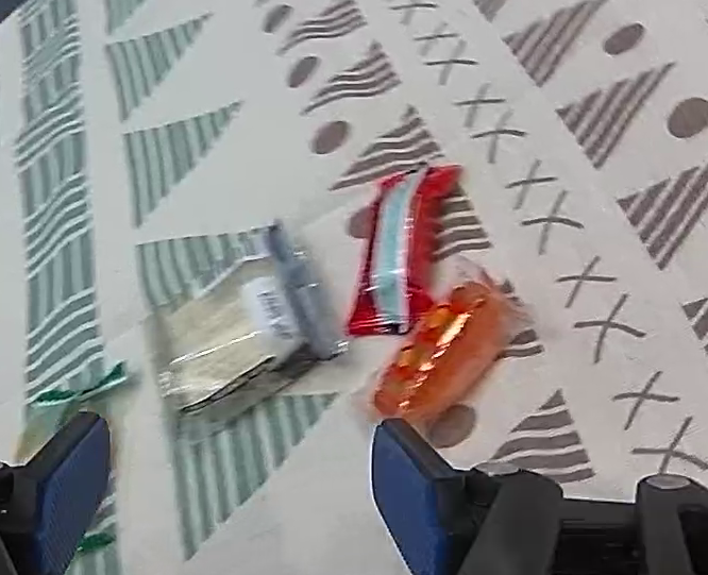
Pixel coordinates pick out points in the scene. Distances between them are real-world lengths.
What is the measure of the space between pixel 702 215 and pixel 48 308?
0.991 feet

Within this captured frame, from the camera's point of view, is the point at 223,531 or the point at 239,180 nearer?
the point at 223,531

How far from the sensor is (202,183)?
14.09 inches

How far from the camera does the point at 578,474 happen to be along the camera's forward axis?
22.1 cm

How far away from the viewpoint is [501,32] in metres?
0.309

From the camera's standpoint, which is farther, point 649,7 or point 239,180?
point 239,180

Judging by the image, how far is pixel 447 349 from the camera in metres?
0.247

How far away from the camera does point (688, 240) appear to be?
0.769 ft

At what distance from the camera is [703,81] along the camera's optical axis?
0.252 m

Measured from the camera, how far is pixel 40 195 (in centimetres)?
42.9

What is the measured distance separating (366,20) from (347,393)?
0.178 metres

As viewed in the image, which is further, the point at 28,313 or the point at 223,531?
the point at 28,313

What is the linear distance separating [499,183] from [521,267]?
0.119 ft

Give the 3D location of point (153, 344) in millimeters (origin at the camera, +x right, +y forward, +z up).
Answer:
(-84, 326, -25)

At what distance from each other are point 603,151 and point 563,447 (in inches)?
4.08

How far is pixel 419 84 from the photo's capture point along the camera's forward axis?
1.053 feet

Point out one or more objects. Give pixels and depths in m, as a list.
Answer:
- orange snack (444, 350): 0.246 m
- beige packet (235, 334): 0.280 m

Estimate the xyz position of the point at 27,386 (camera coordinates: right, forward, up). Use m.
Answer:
(-0.156, 0.357, -0.049)
